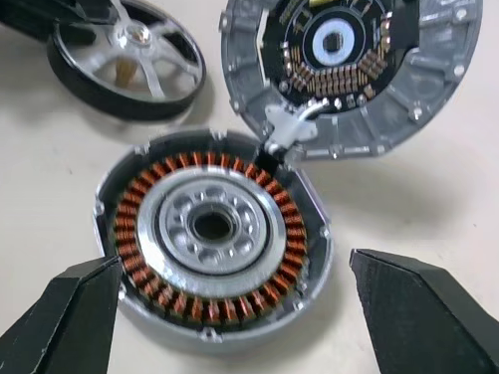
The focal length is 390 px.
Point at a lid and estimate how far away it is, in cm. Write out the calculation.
Position in the image: (355, 59)
Edge pixels: (224, 73), (465, 73)
Apparent size = 465 - 224 = 241 px
Real size ~ 8.8 cm
Depth = focal length * real size / apparent size = 390 * 8.8 / 241 = 14.2 cm
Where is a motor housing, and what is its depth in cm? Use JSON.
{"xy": [212, 234], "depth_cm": 15.7}
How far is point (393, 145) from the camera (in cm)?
14.6
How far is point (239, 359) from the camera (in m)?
0.15
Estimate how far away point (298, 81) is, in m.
0.16
